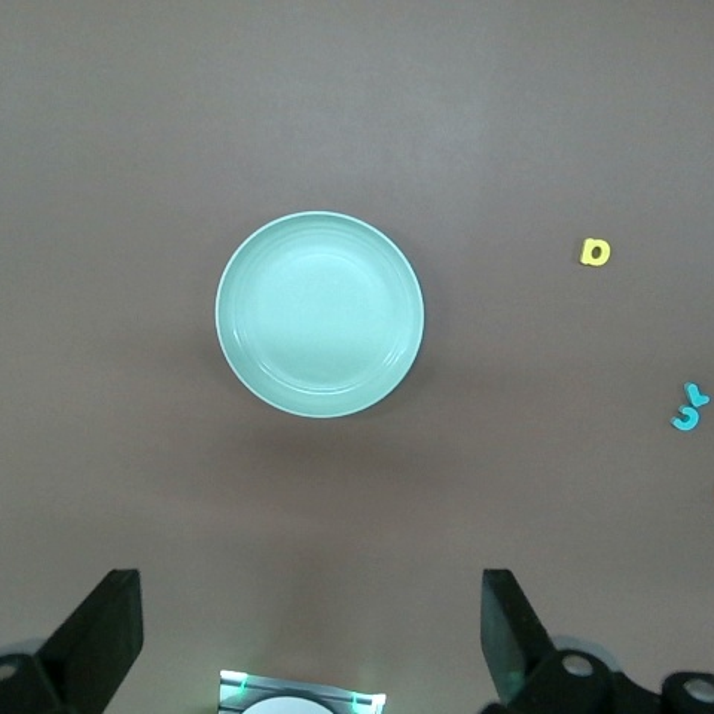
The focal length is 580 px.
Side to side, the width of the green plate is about 19.9 cm.
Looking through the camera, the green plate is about 56.3 cm away.
